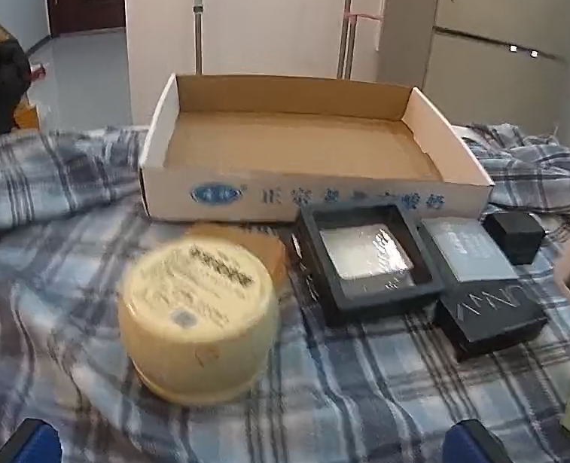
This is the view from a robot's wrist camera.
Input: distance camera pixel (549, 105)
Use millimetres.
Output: The depth is 1341 millimetres.
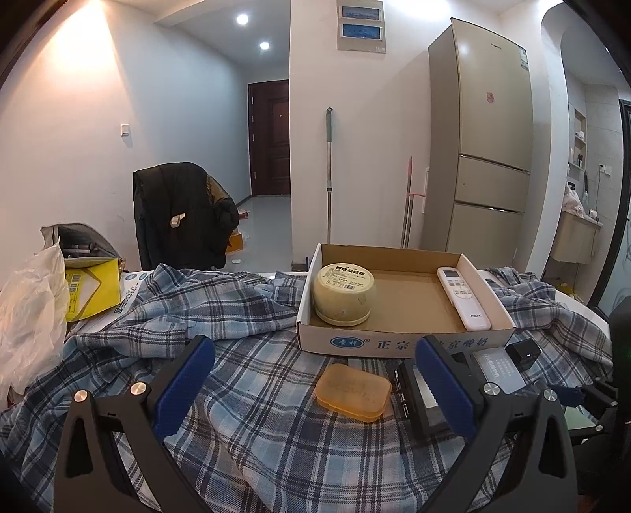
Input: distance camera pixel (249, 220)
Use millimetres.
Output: The depth is 2991 millimetres.
